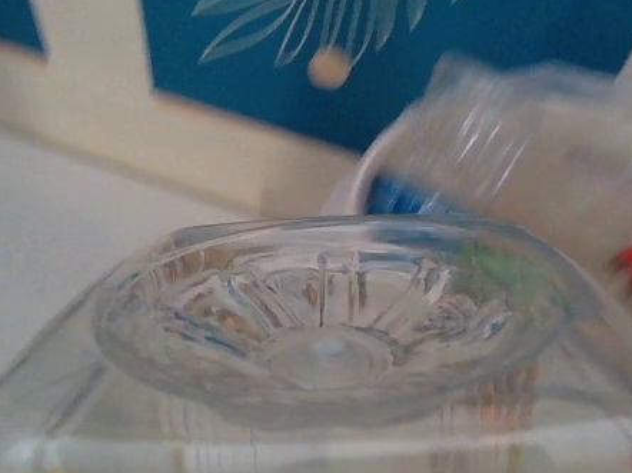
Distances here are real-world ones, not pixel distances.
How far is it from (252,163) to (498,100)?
34.8 centimetres

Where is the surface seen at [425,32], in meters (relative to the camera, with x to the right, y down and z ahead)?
(0.088, -0.164, 0.457)

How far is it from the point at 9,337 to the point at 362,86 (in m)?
0.408

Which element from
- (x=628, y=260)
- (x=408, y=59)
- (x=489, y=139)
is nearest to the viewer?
(x=489, y=139)

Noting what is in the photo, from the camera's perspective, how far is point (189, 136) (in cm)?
63.5

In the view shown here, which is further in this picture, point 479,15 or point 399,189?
point 479,15

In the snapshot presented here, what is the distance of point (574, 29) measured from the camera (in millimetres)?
414

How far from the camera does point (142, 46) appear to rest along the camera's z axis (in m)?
0.572

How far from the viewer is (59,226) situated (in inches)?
25.13

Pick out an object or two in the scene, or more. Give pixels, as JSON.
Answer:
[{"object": "clear bottle", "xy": [329, 356]}]

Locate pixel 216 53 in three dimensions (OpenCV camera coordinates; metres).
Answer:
(-0.093, -0.172, 0.545)

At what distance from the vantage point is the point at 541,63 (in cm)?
44.0

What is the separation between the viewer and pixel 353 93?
0.521 metres

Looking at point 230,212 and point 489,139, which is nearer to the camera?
point 489,139

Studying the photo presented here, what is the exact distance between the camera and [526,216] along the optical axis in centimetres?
39.0

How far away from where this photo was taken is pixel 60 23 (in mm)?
588

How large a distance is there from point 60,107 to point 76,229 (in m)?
0.150

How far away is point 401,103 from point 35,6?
383 millimetres
